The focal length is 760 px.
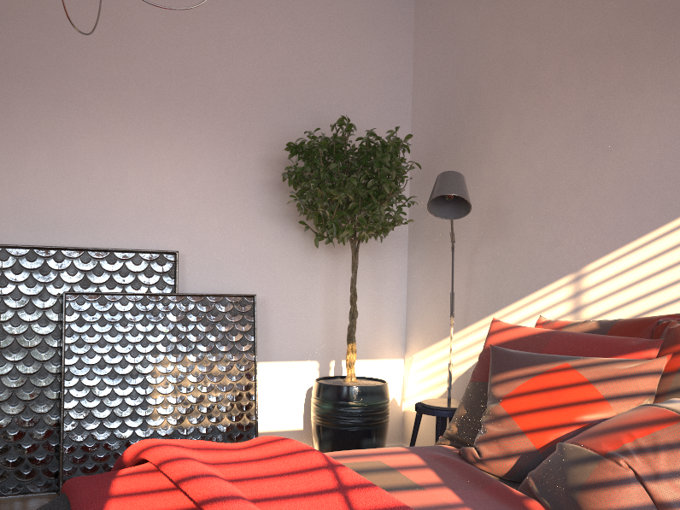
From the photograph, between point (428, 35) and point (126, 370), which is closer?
point (126, 370)

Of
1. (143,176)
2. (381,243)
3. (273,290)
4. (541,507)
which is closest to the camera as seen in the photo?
(541,507)

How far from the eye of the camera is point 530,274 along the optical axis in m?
3.76

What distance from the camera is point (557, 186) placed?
142 inches

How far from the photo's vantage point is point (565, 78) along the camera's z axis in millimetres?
3592

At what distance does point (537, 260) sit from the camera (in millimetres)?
3709

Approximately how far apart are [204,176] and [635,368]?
260cm

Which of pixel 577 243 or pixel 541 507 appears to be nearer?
pixel 541 507

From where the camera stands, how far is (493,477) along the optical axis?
95.2 inches

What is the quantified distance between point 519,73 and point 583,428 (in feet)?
6.98

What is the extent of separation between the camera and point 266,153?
4.42 meters

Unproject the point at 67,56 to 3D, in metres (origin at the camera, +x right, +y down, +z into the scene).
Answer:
(-1.42, -1.04, 3.94)

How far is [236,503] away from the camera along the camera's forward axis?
62.4 inches

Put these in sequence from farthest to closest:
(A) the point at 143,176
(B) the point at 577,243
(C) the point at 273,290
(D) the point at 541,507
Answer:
(C) the point at 273,290
(A) the point at 143,176
(B) the point at 577,243
(D) the point at 541,507

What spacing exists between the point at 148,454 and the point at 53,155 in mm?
2285

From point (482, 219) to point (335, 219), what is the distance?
799 millimetres

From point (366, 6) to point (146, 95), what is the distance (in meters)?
1.51

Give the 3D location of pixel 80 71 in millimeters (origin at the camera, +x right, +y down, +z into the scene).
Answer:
(-1366, -967, 3971)

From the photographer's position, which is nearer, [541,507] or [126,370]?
[541,507]

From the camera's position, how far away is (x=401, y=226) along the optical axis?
4.80 meters

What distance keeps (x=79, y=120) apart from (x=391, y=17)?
204 cm

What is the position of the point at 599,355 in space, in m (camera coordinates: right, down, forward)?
(0.92, 0.36, 2.70)

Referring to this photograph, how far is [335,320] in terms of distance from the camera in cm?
460
